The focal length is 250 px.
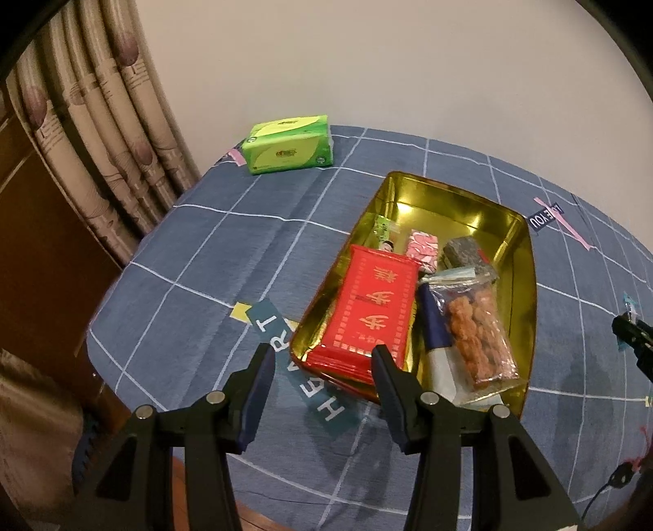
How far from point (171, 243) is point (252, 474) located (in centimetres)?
30.5

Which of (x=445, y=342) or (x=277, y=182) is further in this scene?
(x=277, y=182)

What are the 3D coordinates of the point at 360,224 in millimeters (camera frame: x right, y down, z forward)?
(36, -53, 224)

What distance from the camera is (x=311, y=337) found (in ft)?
0.584

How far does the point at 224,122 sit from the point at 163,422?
0.714 m

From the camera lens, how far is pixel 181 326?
233mm

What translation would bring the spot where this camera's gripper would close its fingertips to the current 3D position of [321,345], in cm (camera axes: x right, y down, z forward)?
(0.0, 0.4, 1.9)

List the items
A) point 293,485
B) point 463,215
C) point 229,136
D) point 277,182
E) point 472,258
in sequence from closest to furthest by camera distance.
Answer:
point 293,485, point 472,258, point 463,215, point 277,182, point 229,136

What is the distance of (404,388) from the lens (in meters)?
0.081

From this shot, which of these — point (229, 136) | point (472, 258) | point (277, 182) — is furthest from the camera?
point (229, 136)

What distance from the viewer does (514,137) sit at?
1.016 feet

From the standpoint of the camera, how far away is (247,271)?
262 millimetres

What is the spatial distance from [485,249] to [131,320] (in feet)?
1.431

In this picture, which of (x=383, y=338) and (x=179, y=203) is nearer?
(x=383, y=338)

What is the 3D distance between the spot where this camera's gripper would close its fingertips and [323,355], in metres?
0.022

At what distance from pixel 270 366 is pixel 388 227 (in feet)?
0.692

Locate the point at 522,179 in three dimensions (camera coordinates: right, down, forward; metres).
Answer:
(0.371, -0.190, 0.326)

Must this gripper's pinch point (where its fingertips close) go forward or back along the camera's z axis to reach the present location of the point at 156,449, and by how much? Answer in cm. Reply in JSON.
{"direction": "back", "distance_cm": 8.0}

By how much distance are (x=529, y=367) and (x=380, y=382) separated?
0.439 ft

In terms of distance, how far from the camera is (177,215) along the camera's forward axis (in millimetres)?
343

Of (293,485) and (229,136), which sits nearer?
(293,485)

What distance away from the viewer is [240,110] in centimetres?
50.0

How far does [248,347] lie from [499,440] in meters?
0.202

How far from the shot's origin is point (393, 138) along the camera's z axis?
0.406 meters

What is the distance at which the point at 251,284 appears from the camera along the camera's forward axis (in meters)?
0.251

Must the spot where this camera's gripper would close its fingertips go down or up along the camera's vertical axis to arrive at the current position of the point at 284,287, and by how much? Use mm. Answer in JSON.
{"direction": "up", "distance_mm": 29}

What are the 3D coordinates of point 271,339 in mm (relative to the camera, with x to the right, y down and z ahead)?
(-45, 51, 215)
